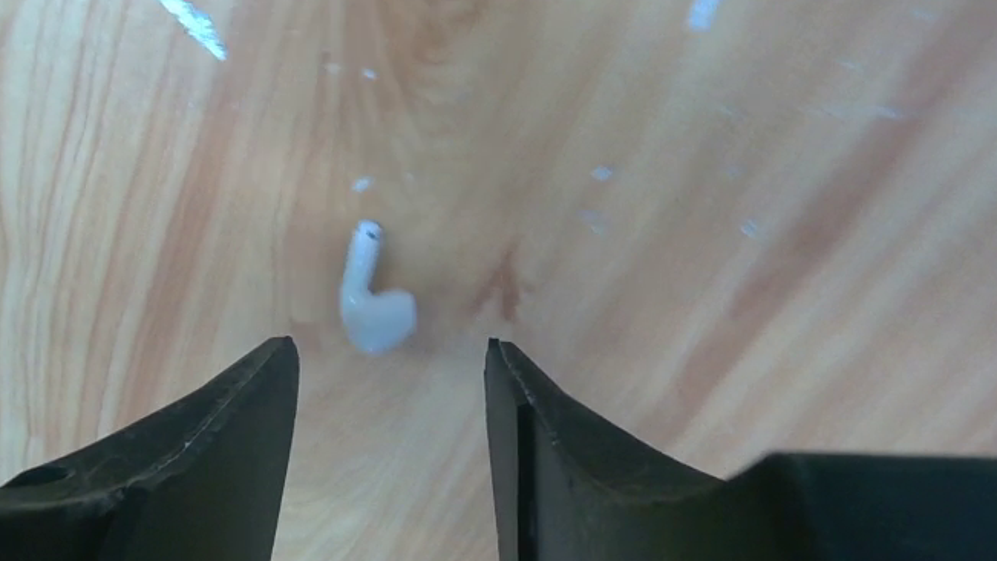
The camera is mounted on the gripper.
1. What is the depth gap between the gripper fingertips and the white earbud, along the approach direction only in centimeters? Reply in plain English.
The gripper's remaining advance to be level with the white earbud is 2 cm.
